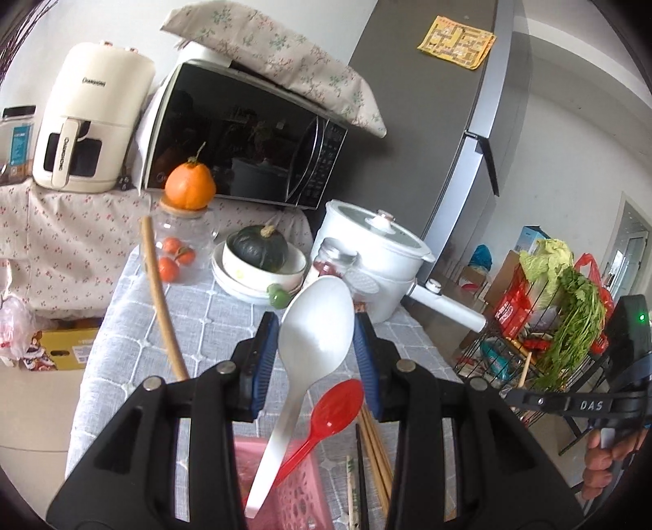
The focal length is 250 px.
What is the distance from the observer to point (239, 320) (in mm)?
361

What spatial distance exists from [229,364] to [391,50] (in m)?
1.028

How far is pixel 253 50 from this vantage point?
324 millimetres

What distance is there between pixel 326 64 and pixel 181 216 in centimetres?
43.7

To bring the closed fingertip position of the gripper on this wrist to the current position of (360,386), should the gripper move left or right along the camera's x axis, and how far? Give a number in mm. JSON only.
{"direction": "right", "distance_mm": 30}

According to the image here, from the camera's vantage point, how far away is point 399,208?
0.701 meters

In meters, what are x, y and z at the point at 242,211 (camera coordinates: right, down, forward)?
(-0.176, -0.110, 0.582)

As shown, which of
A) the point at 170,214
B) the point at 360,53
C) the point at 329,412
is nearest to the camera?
the point at 329,412

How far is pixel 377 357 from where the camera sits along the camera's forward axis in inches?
3.31

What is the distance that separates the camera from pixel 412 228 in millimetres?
676

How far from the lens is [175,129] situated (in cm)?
34.7

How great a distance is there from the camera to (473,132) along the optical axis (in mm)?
524

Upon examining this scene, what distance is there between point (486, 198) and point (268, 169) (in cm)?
84.0

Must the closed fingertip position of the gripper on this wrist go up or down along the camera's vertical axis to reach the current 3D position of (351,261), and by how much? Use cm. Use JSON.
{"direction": "up", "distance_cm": 2.7}

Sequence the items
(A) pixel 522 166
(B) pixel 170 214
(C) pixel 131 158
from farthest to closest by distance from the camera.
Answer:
(A) pixel 522 166 > (C) pixel 131 158 > (B) pixel 170 214

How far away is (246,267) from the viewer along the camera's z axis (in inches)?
14.73

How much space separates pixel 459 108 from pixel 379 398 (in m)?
0.772

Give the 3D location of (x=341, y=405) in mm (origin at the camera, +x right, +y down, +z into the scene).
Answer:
(16, 92, 135)

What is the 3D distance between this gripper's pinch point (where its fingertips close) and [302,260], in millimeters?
331

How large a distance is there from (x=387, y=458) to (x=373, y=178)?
735mm

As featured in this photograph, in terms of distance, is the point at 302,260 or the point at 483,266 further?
the point at 483,266

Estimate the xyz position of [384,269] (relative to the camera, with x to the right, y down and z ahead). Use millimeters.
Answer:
(117, 22, 414)

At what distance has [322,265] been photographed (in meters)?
0.383

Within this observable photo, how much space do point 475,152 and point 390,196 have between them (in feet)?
0.964

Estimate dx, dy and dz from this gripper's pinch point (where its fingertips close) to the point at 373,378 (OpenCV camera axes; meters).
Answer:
(0.020, 0.006, -0.055)

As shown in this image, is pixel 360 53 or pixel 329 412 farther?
pixel 360 53

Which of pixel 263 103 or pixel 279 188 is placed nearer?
pixel 263 103
